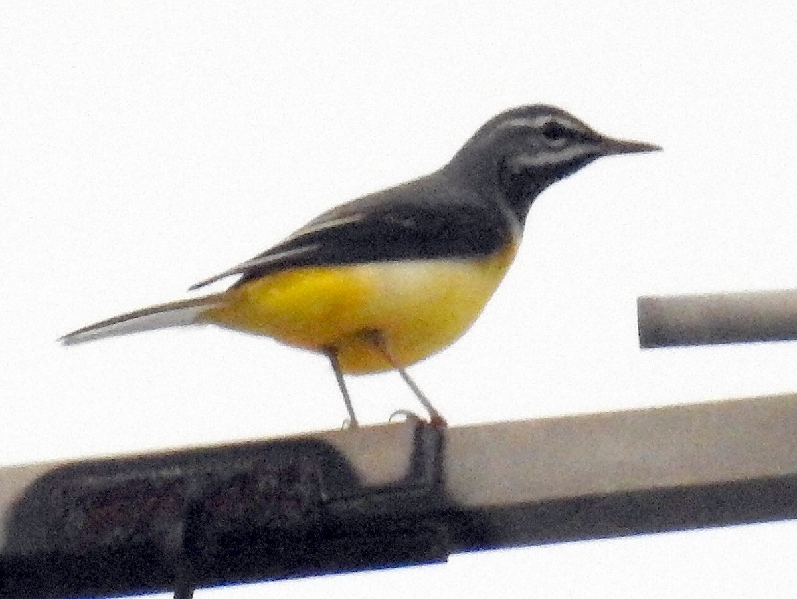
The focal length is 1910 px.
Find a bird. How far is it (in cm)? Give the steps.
Pixel: (395, 256)
Edge pixels: (65, 343), (658, 147)
Apparent size = sqrt((658 - 65)**2 + (343 - 147)**2) = 625 px
Real size ~ 16.7 cm
Distance = focal length * real size / apparent size = 1910 * 16.7 / 625 = 51.0 cm
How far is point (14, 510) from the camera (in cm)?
38.5
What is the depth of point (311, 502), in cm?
38.8
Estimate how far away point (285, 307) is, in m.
0.504
